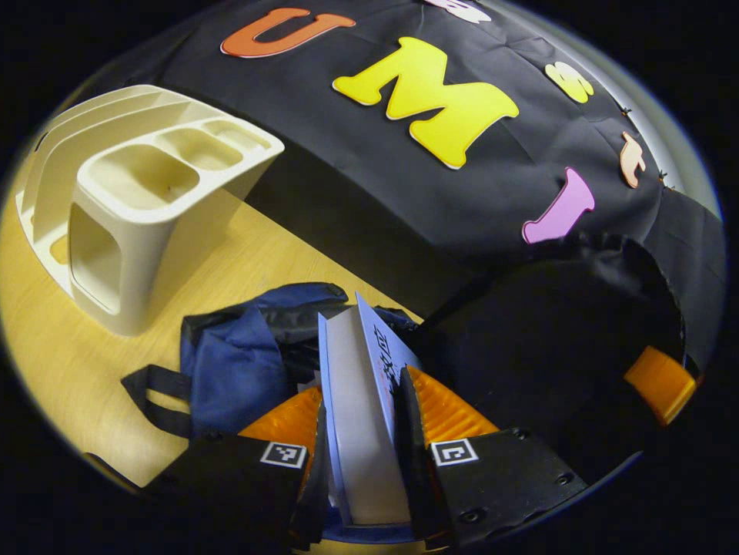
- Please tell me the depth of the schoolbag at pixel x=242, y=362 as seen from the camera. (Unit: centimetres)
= 18.3
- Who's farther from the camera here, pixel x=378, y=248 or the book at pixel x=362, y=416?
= pixel x=378, y=248
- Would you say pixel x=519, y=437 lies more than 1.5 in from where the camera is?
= yes
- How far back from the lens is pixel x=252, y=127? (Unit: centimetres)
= 21.6
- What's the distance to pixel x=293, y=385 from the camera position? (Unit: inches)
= 8.3
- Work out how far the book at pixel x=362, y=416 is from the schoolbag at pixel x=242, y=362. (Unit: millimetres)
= 139
